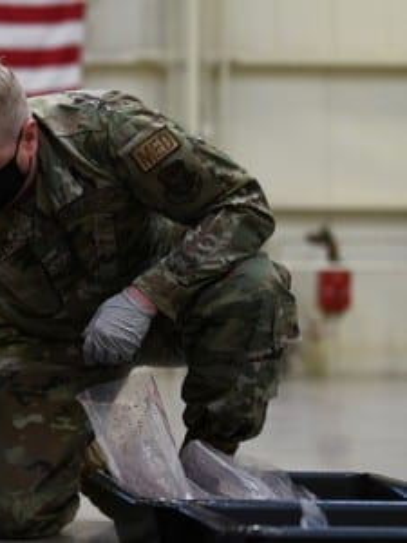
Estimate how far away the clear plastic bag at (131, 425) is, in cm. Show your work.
Opposite edges: (135, 368), (187, 500)
Real span ≈ 22.6 cm
Span in the image = sqrt((187 - 135)^2 + (500 - 368)^2) = 142 px
Focal length ≈ 3010 px
Distance from the camera = focal length * real span / span in the image = 3010 * 22.6 / 142 = 479.1 cm
